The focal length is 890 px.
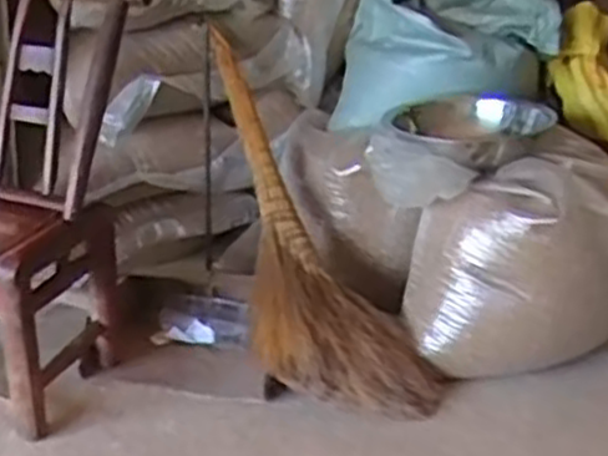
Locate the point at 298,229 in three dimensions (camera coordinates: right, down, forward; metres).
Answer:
(-0.010, 0.003, 1.558)

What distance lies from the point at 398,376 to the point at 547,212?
35.1 cm

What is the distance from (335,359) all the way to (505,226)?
338 millimetres

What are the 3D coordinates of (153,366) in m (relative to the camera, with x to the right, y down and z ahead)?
(-0.252, 0.233, 1.505)

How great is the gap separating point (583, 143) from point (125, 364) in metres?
0.917

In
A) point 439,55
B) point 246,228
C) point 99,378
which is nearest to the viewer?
point 99,378

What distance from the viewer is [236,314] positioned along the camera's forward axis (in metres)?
1.644

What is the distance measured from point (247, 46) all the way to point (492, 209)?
2.025 feet

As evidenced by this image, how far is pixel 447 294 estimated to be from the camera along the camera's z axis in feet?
4.923

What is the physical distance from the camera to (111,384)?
1459mm

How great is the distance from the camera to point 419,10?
1.686 m

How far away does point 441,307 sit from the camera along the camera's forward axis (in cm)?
151.1

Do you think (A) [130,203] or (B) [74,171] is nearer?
(B) [74,171]

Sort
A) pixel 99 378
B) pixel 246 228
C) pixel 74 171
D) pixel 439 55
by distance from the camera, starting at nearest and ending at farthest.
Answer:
pixel 74 171 → pixel 99 378 → pixel 439 55 → pixel 246 228

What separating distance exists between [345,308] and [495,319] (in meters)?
0.242

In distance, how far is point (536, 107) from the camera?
159.6 cm

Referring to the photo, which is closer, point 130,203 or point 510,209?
point 510,209

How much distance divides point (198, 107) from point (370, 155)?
36.1cm

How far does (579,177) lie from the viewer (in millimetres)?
1493

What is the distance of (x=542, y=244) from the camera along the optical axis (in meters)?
1.416

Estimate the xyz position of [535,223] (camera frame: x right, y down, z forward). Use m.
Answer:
(0.355, -0.007, 1.403)

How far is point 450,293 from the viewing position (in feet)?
4.916
